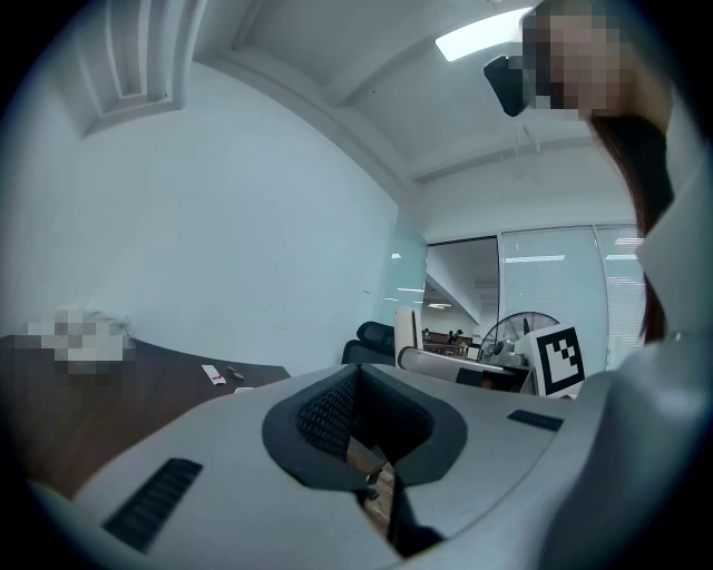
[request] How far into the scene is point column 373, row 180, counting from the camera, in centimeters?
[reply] 178.4
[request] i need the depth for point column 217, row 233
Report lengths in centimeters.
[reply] 78.6
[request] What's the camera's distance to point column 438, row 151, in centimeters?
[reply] 221.0
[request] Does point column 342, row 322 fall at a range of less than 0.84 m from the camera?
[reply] No.
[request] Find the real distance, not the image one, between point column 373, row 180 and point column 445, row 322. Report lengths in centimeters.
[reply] 584.9
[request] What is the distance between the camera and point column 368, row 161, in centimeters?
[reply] 210.3
